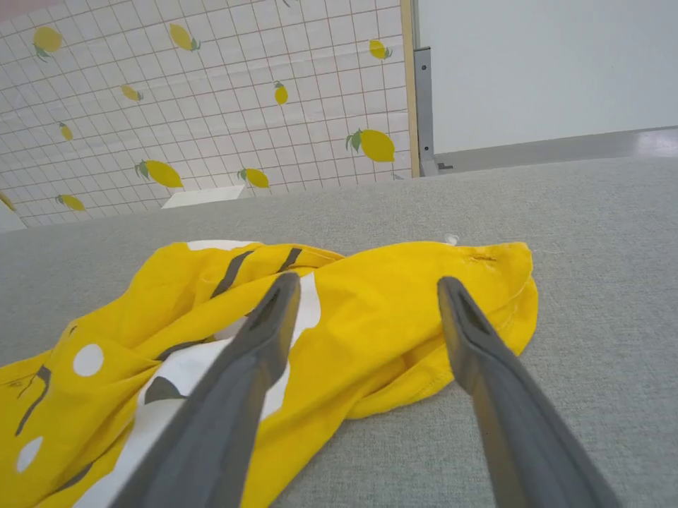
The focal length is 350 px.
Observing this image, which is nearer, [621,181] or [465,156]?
[621,181]

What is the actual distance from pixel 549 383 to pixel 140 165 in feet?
3.53

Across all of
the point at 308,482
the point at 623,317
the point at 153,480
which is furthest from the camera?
the point at 623,317

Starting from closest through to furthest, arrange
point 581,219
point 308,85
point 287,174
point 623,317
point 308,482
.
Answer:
point 308,482, point 623,317, point 581,219, point 308,85, point 287,174

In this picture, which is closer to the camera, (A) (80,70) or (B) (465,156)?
(A) (80,70)

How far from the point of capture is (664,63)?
836 millimetres

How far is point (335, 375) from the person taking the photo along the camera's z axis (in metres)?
0.17

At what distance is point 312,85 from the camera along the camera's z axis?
792 millimetres

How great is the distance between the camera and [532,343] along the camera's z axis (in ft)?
0.64

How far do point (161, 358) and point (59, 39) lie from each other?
3.146 ft

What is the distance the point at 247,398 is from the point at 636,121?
1.30 m

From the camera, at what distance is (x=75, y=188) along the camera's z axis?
104.2 centimetres

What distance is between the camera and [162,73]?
0.81 metres

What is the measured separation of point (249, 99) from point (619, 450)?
2.902 ft

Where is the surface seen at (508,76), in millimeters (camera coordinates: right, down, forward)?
(454, -476, 900)

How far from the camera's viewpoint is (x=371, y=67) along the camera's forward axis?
2.476 ft

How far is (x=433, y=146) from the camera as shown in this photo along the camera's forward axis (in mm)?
1047

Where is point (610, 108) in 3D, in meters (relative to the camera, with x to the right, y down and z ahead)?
(0.763, -0.410, 0.922)

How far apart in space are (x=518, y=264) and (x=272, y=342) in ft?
0.62

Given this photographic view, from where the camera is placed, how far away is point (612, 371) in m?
0.17

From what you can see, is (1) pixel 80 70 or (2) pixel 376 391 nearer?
(2) pixel 376 391

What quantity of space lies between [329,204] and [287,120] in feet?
1.84

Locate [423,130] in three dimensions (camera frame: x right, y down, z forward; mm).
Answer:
(245, -359, 997)
